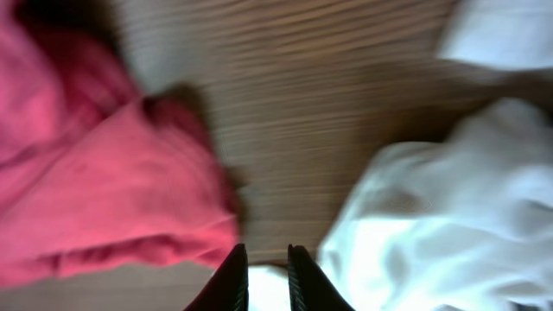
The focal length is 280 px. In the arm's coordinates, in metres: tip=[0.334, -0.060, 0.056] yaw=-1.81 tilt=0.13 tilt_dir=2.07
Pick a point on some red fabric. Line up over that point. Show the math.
Red fabric: at (114, 190)
Where the gripper would land: (286, 157)
Offset right in the picture ≈ -0.101 m
Offset up in the picture ≈ -0.024 m
Picture right, in the arm's axes = (cos(yaw), sin(yaw)) = (cos(-1.81), sin(-1.81)) = (-0.237, -0.972)
Picture up, in the arm's axes = (-sin(yaw), cos(yaw)) = (0.972, -0.237)
Move = offset right * picture right + offset up * picture up = -0.101 * (-0.237, -0.972) + (-0.024) * (0.972, -0.237) = (0.001, 0.104) m
Target = tip + move = (0.334, -0.060) + (0.001, 0.104) = (0.335, 0.044) m
Length of the move = sqrt(0.001^2 + 0.104^2) = 0.104 m
Lined up before the move (within 0.02 m)? 0.104 >= 0.02, so no
